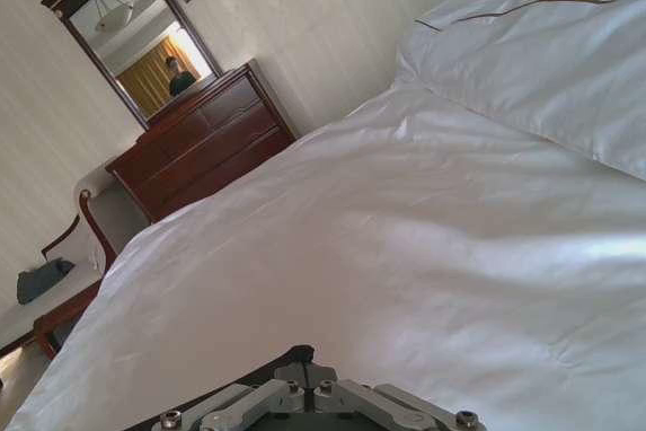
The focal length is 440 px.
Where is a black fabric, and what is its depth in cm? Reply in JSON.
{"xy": [34, 281], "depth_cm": 347.7}
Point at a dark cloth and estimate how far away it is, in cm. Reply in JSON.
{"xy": [185, 78], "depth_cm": 304.3}
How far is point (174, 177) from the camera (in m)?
2.94
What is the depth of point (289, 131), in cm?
278.9
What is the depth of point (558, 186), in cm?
45.9
